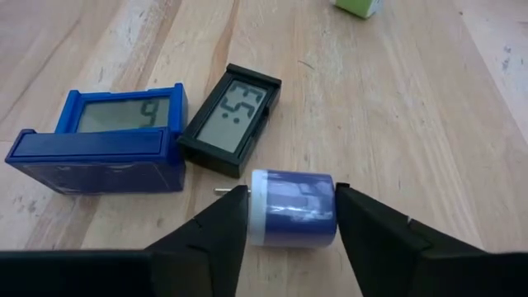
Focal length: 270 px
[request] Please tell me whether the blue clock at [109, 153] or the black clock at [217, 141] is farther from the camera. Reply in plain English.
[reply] The black clock is further.
